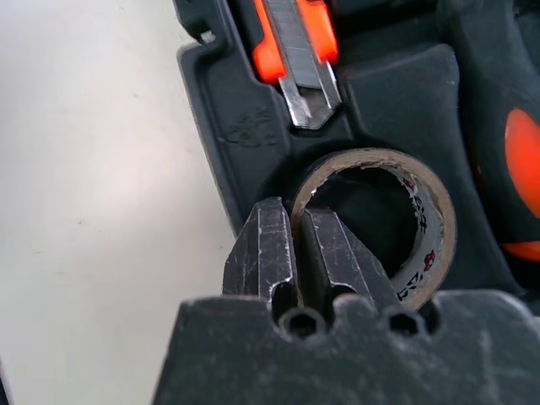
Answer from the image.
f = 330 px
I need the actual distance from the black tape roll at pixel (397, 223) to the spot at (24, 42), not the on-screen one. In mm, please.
180 millimetres

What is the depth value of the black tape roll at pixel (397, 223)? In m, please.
0.110 metres

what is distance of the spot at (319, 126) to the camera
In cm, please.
11.1 centimetres

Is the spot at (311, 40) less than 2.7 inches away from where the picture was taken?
no

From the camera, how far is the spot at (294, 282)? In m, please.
0.064 metres

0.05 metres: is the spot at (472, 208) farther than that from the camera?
yes

